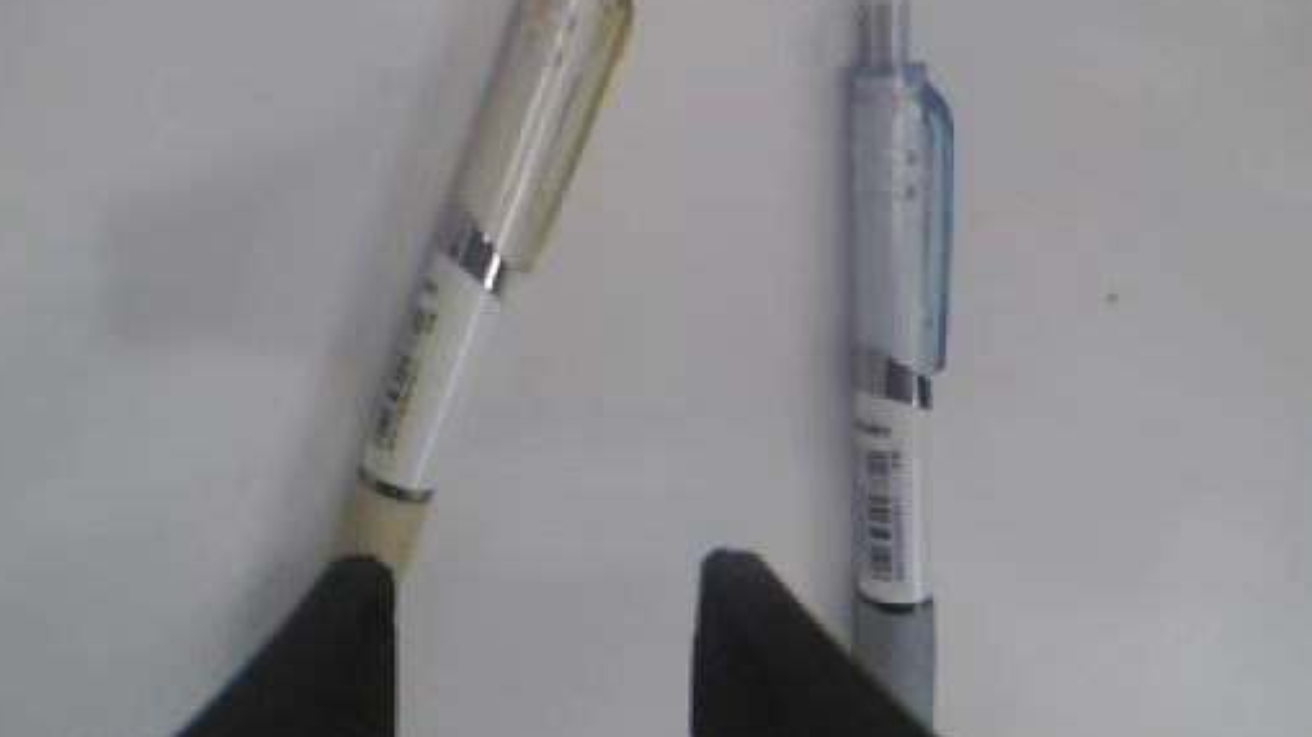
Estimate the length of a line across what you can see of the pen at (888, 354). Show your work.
Actual size ≈ 1.4 cm
Edges: (854, 354), (944, 354)
Size in the image = 944 - 854 = 90 px
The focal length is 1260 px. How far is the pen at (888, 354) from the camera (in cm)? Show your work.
Distance = focal length × actual size / size in the image = 1260 × 1.4 / 90 = 19.6 cm
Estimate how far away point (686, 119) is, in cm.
18.8
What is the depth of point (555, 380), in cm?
19.3
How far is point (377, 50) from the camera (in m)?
0.179
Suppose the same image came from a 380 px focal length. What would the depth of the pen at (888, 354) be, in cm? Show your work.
Distance = focal length × actual size / size in the image = 380 × 1.4 / 90 = 5.9 cm
